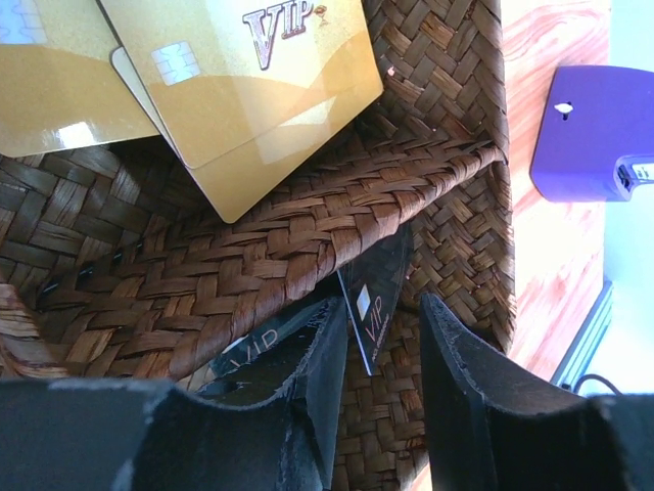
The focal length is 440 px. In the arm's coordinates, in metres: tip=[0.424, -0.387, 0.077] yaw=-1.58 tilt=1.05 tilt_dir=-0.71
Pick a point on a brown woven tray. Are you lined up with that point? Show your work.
Brown woven tray: at (88, 235)
Where the gripper would land if lowered vertically: (322, 285)
Gap right in the image ≈ -0.069 m
Gap up in the image ≈ 0.022 m
Image right, in the arm's axes = (cos(yaw), sin(yaw)) = (cos(-1.58), sin(-1.58)) = (-0.009, -1.000)
Image up, in the arm's axes = (-sin(yaw), cos(yaw)) = (1.000, -0.009)
Move = gap right * image right + gap up * image up = -0.069 * (-0.009, -1.000) + 0.022 * (1.000, -0.009) = (0.023, 0.069) m
New position = tip + move = (0.424, -0.387) + (0.023, 0.069) = (0.447, -0.318) m
Length of the move = sqrt(0.023^2 + 0.069^2) = 0.073 m
Lined up (within 0.02 m)? 0.073 >= 0.02, so no
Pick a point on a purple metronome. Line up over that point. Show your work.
Purple metronome: at (642, 128)
Where the gripper would land if lowered vertically: (322, 285)
Gap right in the image ≈ 0.282 m
Gap up in the image ≈ 0.082 m
Image right, in the arm's axes = (cos(yaw), sin(yaw)) = (cos(-1.58), sin(-1.58)) = (-0.009, -1.000)
Image up, in the arm's axes = (-sin(yaw), cos(yaw)) = (1.000, -0.009)
Move = gap right * image right + gap up * image up = 0.282 * (-0.009, -1.000) + 0.082 * (1.000, -0.009) = (0.079, -0.283) m
New position = tip + move = (0.424, -0.387) + (0.079, -0.283) = (0.503, -0.670) m
Length of the move = sqrt(0.079^2 + (-0.283)^2) = 0.294 m
Lined up already (within 0.02 m)? 0.294 >= 0.02, so no
